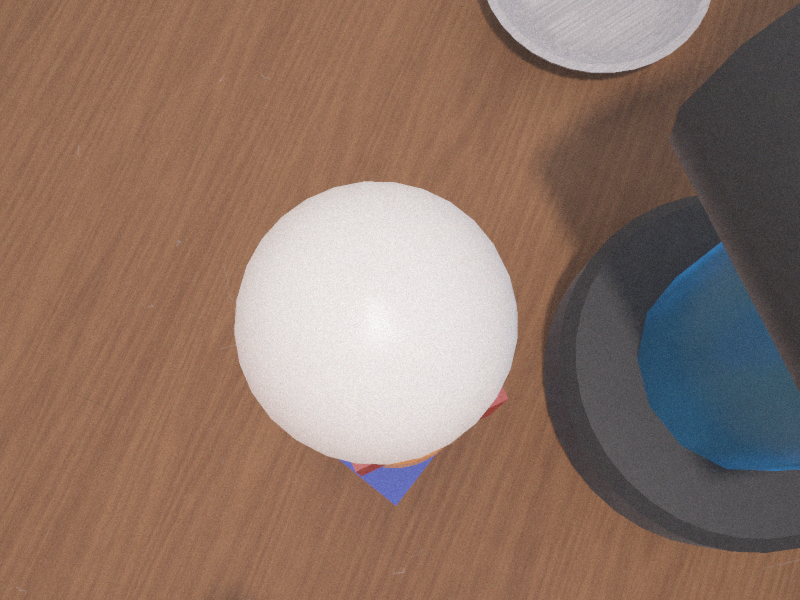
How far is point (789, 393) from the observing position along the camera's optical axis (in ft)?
0.563

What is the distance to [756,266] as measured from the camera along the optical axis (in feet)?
0.470

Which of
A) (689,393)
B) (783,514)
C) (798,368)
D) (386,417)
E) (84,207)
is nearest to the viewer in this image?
(386,417)

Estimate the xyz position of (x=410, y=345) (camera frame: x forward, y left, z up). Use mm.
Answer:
(112, -1, -6)

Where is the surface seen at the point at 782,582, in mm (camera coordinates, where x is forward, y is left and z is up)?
(274, -121, -89)

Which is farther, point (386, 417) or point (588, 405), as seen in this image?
point (588, 405)

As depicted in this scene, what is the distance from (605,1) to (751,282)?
195mm

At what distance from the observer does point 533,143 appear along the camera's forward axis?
1.005 feet

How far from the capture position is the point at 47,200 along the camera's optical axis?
0.300 metres

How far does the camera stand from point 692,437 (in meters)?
0.236

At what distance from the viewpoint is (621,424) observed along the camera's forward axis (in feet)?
0.819

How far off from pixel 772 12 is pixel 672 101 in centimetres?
5.3

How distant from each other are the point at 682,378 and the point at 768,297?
0.079 meters

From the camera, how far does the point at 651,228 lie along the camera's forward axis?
26.3cm

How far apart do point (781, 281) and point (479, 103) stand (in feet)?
0.618

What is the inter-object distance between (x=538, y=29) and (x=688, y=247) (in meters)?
0.103

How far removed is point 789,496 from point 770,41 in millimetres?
162

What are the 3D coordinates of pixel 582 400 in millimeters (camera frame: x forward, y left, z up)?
(251, -53, -29)

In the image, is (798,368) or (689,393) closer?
(798,368)

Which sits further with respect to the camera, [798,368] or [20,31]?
[20,31]

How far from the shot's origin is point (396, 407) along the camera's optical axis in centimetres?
11.4

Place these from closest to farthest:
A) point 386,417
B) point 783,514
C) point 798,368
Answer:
1. point 386,417
2. point 798,368
3. point 783,514

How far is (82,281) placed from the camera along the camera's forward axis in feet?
0.964
